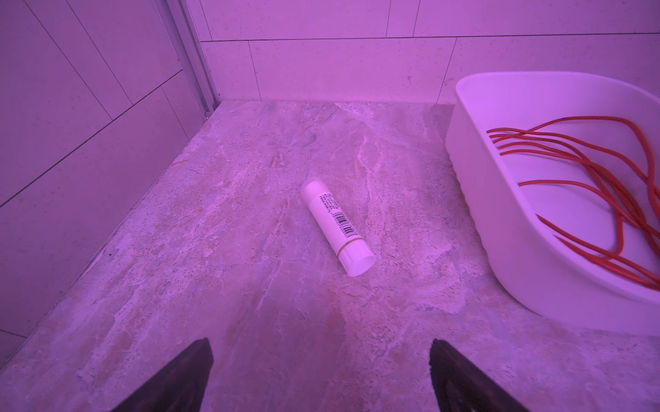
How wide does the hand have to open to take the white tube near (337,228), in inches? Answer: 0.9 in
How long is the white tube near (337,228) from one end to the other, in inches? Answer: 3.9 in
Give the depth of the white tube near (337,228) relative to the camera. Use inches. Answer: 7.3 in
